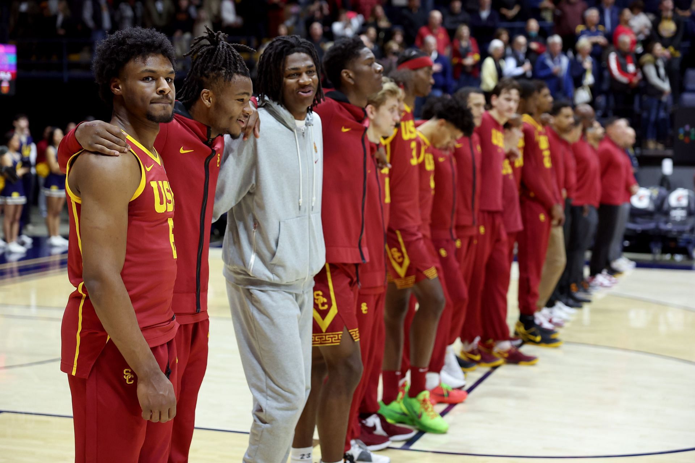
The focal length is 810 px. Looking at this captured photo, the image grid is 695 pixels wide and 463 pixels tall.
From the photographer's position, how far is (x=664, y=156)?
13.9 meters

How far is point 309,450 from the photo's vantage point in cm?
372

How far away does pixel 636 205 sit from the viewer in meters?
12.5

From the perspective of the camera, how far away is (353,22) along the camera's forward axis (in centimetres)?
1548

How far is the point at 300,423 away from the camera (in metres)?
3.71

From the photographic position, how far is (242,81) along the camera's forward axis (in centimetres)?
296

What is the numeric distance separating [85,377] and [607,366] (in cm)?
496

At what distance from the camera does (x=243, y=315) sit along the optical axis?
3.25 meters

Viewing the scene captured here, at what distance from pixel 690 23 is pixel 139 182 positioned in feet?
47.7

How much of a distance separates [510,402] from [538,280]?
6.33ft

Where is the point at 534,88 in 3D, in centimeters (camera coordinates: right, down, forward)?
(165, -126, 717)

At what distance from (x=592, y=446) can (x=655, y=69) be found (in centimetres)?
1083

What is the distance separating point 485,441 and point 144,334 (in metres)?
2.73

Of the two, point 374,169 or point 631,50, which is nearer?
point 374,169

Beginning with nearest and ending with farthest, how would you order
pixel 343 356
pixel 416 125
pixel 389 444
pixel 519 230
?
pixel 343 356 → pixel 389 444 → pixel 416 125 → pixel 519 230

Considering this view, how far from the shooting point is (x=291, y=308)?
3.21 metres

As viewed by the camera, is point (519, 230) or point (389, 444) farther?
point (519, 230)

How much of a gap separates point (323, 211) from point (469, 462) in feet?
5.21

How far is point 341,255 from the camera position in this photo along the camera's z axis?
3615mm

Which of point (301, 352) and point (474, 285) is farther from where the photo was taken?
point (474, 285)

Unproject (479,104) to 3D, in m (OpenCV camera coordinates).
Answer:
(0.96, -0.93, 5.92)

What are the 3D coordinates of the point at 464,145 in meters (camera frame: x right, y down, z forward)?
(0.83, -0.61, 5.77)

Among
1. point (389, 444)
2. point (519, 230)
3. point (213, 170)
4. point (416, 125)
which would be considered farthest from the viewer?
point (519, 230)
